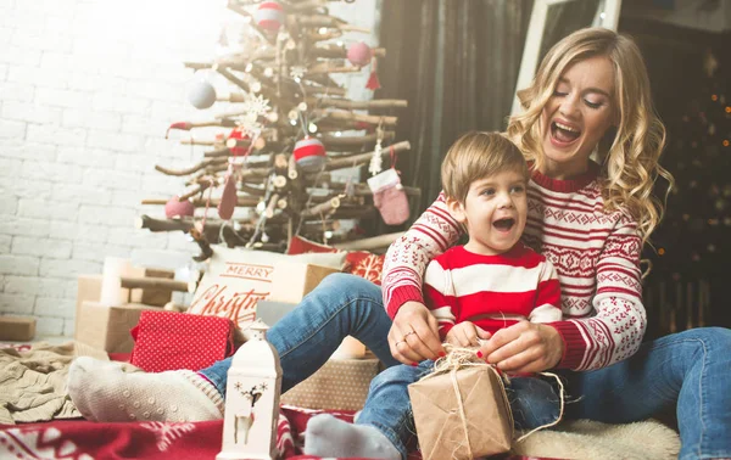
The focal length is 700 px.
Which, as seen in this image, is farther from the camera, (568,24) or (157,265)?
(157,265)

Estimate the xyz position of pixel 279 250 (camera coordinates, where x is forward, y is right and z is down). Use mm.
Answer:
(3096, -382, 89)

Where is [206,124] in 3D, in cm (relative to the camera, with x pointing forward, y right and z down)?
(308, -70, -47)

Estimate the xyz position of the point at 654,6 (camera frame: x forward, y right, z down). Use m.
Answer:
(2.88, 1.20, -0.93)

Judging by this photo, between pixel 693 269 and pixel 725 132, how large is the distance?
0.57 meters

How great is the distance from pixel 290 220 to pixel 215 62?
2.42 feet

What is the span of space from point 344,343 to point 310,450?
84 cm

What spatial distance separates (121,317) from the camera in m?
2.47

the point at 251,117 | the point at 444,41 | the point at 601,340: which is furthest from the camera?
the point at 444,41

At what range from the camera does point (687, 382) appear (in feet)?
3.96

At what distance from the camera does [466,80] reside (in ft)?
11.3

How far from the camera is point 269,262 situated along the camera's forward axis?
2.30 m

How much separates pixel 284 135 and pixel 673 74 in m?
1.61

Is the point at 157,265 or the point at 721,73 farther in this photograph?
the point at 157,265

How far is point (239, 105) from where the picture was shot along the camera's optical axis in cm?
386

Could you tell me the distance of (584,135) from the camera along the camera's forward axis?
59.5 inches

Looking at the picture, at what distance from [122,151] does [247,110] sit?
1217mm

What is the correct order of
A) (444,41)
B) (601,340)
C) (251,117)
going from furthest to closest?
(444,41)
(251,117)
(601,340)

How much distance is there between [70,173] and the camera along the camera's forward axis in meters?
3.65

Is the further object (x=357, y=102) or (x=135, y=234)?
(x=135, y=234)

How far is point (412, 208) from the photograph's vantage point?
3.45 metres

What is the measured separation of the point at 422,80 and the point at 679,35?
118cm

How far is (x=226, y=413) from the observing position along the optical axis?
100 centimetres
